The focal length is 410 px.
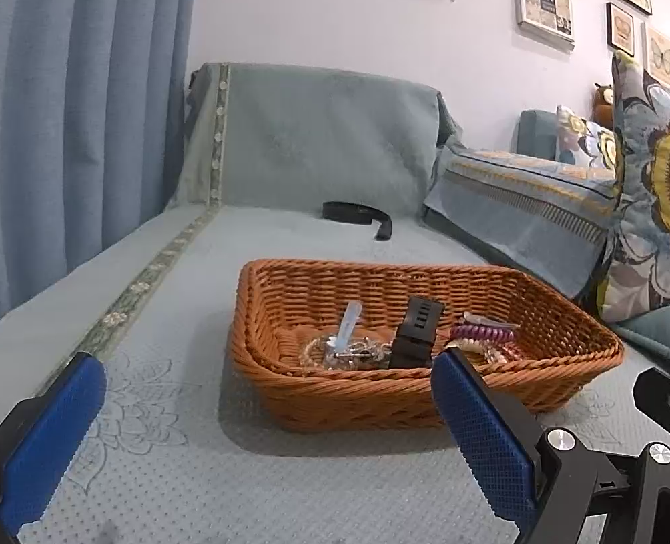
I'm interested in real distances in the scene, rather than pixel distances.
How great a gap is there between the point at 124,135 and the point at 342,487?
2.636 feet

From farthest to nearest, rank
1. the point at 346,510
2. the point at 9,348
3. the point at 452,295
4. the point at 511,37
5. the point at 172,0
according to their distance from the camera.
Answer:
the point at 511,37 → the point at 172,0 → the point at 452,295 → the point at 9,348 → the point at 346,510

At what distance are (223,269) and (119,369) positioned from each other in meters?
0.272

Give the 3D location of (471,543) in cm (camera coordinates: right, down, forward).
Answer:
(7.5, 13.8, 16.8)

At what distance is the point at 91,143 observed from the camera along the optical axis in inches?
24.37

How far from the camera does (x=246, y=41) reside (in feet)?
3.975

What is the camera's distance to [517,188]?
81.7 cm

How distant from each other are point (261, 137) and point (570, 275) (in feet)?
2.989

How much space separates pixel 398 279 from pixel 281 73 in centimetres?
100.0

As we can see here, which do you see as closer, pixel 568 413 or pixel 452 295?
pixel 568 413

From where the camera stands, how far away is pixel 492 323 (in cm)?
33.2

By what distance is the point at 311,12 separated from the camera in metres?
1.212

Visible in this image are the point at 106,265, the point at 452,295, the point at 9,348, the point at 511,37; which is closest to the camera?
the point at 9,348

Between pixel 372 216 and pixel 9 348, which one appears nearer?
pixel 9 348

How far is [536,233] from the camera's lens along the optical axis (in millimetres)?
707

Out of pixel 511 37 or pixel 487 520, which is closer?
pixel 487 520

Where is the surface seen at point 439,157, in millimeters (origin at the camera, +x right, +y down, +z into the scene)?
(339, -355, 1238)

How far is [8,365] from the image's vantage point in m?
0.248

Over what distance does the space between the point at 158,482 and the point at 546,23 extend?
1865mm

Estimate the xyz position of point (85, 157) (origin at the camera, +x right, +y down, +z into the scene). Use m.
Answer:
(-0.443, -0.204, 0.615)

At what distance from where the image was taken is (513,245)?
30.10 inches

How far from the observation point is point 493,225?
868 millimetres

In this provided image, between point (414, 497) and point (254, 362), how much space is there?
11.8 cm
